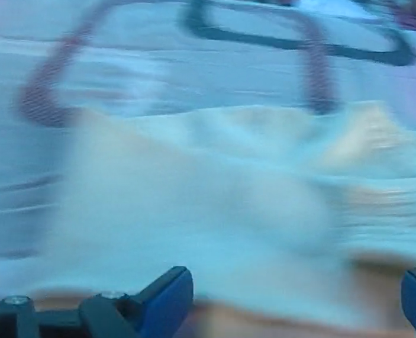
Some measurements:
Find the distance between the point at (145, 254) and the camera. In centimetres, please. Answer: 21.9
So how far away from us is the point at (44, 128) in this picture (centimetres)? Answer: 30.1
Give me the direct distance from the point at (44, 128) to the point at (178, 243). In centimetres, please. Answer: 14.5
